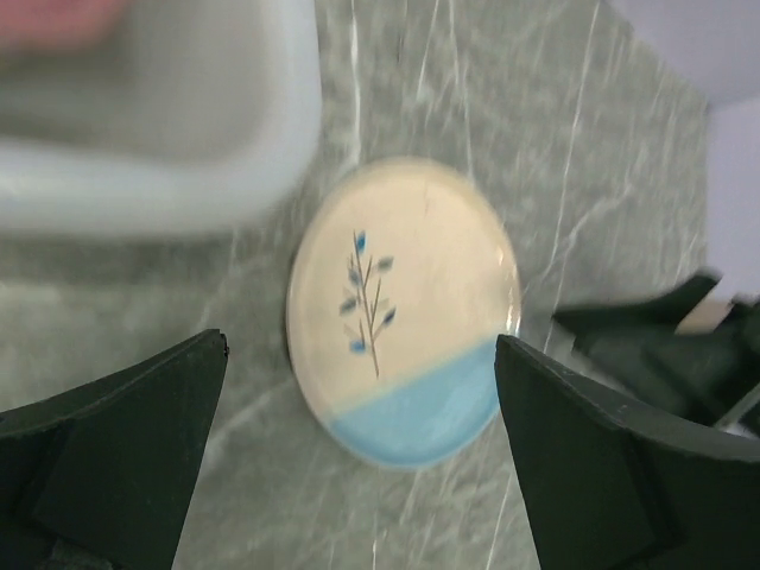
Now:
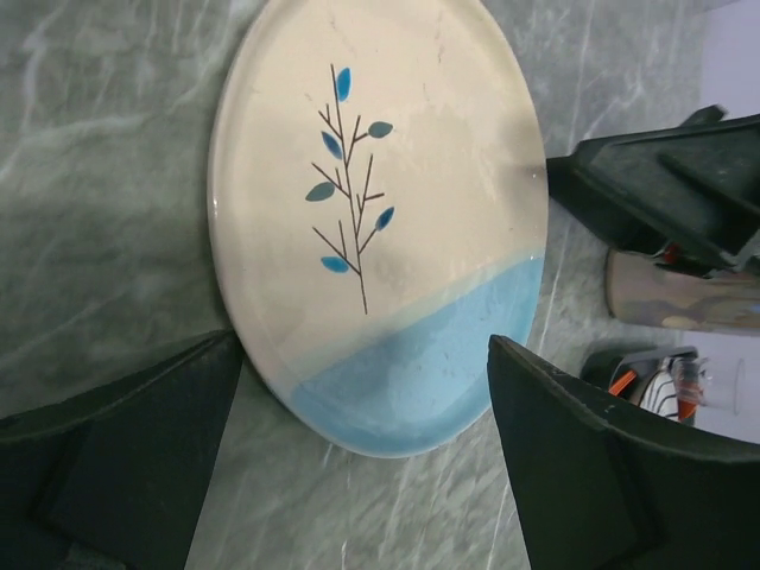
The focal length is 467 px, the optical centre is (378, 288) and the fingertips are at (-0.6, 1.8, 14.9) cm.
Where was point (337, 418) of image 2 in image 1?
[363, 441]
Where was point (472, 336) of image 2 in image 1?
[455, 390]
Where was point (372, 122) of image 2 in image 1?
[380, 258]
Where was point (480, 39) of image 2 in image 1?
[455, 194]
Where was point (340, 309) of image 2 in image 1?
[361, 373]
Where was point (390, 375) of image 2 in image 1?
[397, 414]
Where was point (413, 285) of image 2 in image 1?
[411, 357]
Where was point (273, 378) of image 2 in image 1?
[320, 415]
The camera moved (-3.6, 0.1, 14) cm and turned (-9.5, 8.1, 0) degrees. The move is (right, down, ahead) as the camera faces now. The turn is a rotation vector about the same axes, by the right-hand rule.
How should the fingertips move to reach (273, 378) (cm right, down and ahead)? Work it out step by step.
Same point in image 1: (320, 415)
Lens distortion: small
Without the rotation = (320, 415) rotated by (9.5, -8.1, 0) degrees = (254, 337)
Disparity in y = 337 − 378 = -41 px
Pixels from centre = 337 − 288 = 49 px
Depth = (focal length × move down − pixels from centre × move ahead) ÷ disparity = (467 × 0.1 − 49 × 14) ÷ (-41) = (46.7 − 686) ÷ (-41) = -639.3 ÷ (-41) = 15.6 cm
Right of the camera = (x − centre x) × depth ÷ focal length = (273 − 378) × 15.6 ÷ 467 = -3.5 cm
Down from the camera = (y − centre y) × depth ÷ focal length = (378 − 288) × 15.6 ÷ 467 = 3.0 cm
From the fingertips = (right, down, depth) − fingertips = (-3.5, 3.0, 15.6) − (-0.6, 1.8, 14.9) = (-2.9, 1.2, 0.7) cm
Between the fingers? maybe
